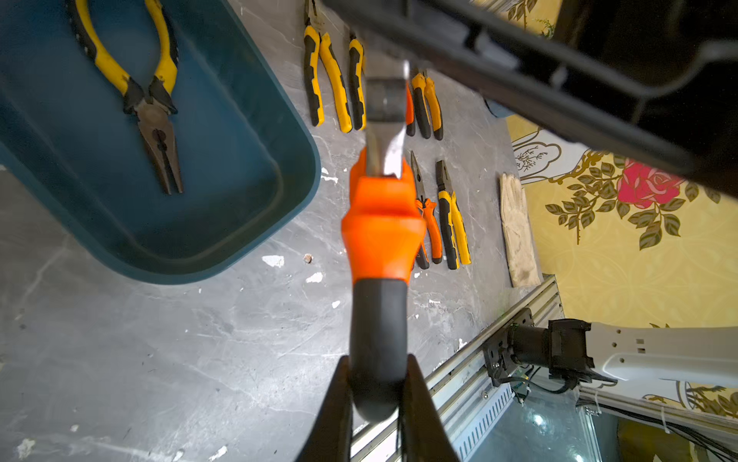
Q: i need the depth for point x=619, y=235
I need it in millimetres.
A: 608 millimetres.
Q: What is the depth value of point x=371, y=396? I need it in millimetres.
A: 75 millimetres.
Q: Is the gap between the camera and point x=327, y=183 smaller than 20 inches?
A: Yes.
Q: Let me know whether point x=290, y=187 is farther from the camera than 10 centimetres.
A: Yes.
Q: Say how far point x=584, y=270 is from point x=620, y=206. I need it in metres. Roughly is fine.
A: 0.17 metres.
